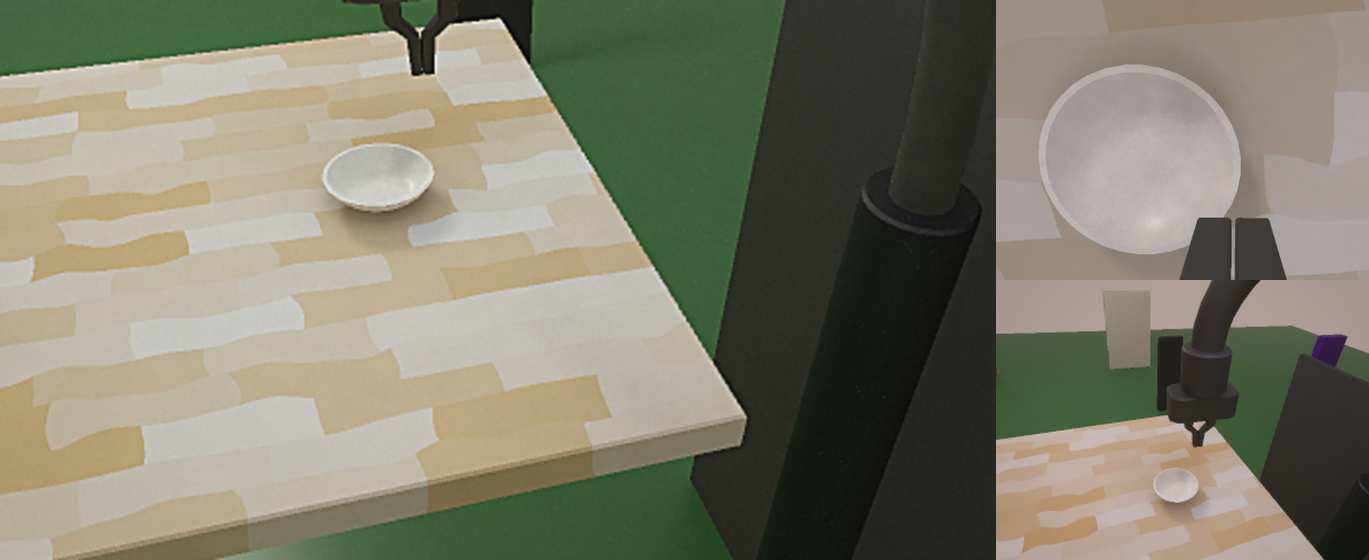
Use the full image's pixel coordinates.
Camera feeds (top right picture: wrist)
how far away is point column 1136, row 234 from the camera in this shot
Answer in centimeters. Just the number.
20.1

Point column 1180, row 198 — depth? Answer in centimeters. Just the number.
20.3

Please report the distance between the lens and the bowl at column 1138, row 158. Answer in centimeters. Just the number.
20.0

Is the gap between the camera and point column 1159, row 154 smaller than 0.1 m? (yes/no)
no

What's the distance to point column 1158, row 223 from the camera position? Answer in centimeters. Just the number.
20.2

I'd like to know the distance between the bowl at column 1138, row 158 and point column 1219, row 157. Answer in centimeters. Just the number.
3.8

